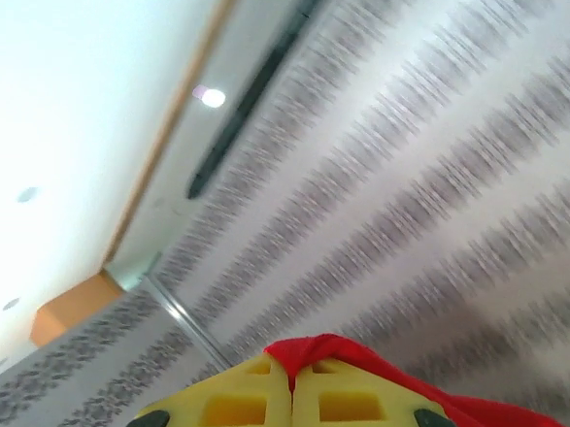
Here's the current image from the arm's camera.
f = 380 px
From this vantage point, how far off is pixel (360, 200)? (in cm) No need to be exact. ~68 cm
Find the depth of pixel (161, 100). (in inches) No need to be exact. ~96 in
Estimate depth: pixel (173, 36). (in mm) ~2092 mm
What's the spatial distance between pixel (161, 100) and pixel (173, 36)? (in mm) ~463 mm
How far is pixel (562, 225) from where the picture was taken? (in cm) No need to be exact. ~53 cm
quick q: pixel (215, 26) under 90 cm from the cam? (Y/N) N
